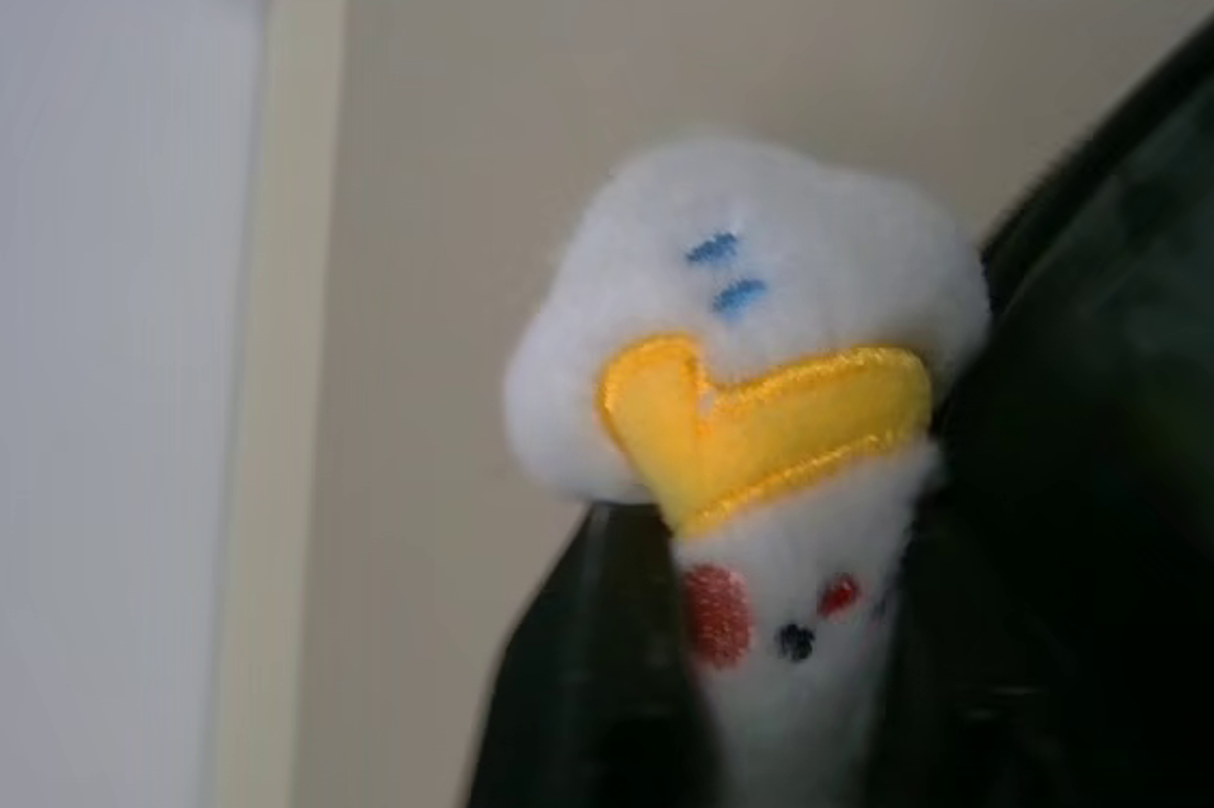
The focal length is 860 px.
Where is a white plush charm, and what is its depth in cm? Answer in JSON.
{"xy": [761, 314], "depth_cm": 7.3}
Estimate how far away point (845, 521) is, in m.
0.071
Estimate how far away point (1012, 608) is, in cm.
6.6
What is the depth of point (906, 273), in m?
0.079
